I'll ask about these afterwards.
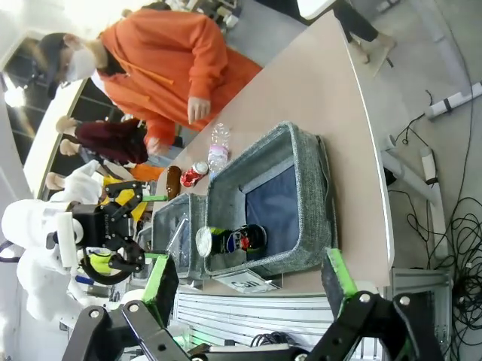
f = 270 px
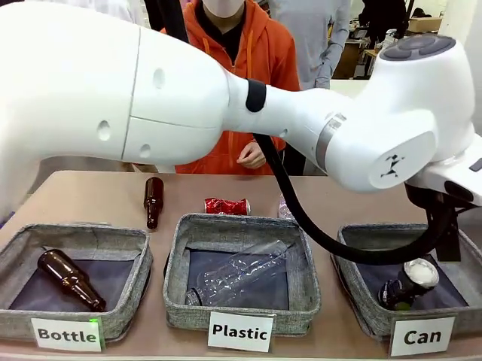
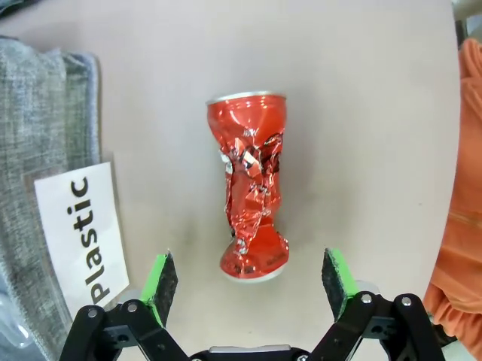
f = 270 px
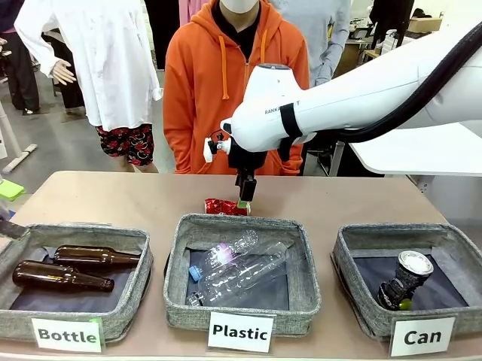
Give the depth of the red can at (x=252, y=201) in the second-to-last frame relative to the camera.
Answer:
6.4 inches.
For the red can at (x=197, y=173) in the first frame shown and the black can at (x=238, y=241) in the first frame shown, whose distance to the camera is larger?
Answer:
The red can.
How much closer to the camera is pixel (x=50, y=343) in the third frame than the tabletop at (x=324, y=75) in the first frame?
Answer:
14.9 inches.
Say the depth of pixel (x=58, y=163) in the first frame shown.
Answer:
158.6 inches.
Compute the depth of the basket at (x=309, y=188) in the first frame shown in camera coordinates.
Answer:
15.1 inches.
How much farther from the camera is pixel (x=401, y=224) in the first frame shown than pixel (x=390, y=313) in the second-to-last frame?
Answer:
37.0 inches.
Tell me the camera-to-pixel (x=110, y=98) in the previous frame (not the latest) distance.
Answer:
7.3 inches.
